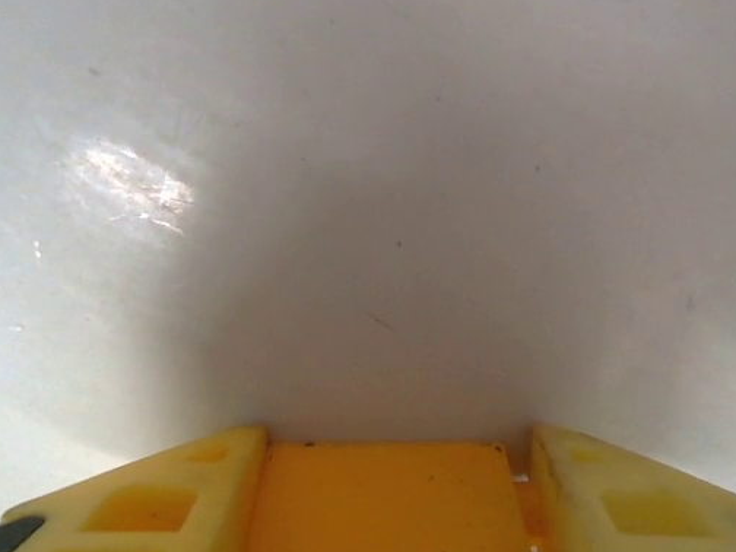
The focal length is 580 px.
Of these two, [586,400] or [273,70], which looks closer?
[273,70]

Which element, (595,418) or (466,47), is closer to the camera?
(466,47)

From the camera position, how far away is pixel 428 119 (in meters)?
0.07

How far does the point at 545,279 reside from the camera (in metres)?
0.08

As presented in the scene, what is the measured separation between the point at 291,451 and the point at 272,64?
52 millimetres

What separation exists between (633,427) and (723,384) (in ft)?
0.05

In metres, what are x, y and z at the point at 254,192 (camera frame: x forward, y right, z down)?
(0.074, -0.015, -0.011)

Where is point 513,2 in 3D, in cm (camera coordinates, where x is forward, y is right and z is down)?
(6.3, 1.7, -3.1)

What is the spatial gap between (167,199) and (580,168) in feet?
0.18

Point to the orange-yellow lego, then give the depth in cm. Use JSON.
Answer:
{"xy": [383, 529], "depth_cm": 7.7}

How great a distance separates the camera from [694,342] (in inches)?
3.33

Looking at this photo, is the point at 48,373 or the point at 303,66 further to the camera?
the point at 48,373

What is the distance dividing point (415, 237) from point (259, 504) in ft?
0.12

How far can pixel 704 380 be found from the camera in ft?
0.29

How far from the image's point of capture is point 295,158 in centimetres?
7.2

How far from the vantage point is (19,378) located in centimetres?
9.0

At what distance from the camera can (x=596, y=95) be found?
6.8 cm

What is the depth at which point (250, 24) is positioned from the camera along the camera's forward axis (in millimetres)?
65
